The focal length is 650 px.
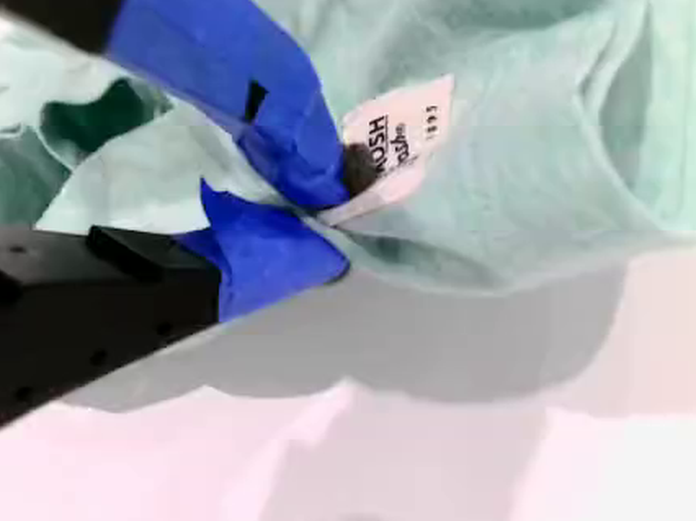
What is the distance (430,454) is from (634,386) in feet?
0.14

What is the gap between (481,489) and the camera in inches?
4.76

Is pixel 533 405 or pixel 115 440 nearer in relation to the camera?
pixel 533 405

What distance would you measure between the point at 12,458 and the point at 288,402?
118mm

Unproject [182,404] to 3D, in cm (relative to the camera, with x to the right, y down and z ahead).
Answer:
(-4.5, 3.9, 17.4)

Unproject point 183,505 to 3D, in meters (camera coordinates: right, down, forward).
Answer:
(-0.042, 0.063, 0.163)

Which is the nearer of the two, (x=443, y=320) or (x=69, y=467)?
(x=443, y=320)

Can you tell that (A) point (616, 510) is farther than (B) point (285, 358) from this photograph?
No

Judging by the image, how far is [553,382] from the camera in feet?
0.39

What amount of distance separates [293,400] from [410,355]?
33mm

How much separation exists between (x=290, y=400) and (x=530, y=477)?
60mm

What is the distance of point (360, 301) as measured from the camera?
0.15 m

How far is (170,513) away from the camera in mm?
165

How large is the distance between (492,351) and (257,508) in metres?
0.07

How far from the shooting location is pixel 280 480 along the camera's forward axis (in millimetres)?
148

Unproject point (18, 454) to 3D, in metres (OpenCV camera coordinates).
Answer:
(-0.108, 0.064, 0.211)

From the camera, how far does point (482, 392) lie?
0.13 m

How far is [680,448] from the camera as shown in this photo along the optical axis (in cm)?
10.4

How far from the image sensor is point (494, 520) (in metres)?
0.12

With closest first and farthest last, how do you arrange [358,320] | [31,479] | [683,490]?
[683,490]
[358,320]
[31,479]

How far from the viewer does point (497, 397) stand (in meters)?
0.12

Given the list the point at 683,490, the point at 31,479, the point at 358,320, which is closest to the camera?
the point at 683,490
